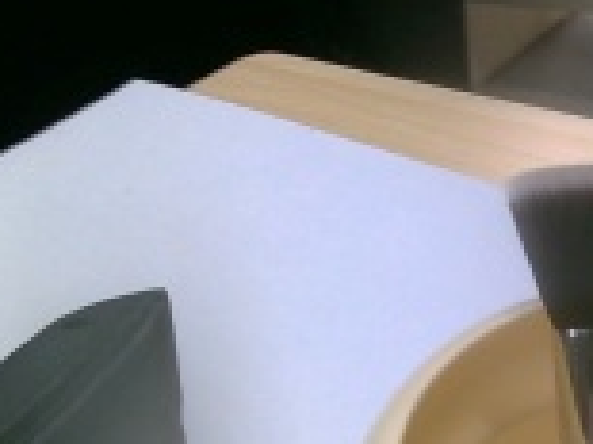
[request] The flat-topped makeup brush: less than 10cm from camera? Return a boolean. It may not be in the frame, in which case answer "none".
[reply] False
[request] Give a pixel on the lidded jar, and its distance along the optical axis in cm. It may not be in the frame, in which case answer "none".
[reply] none
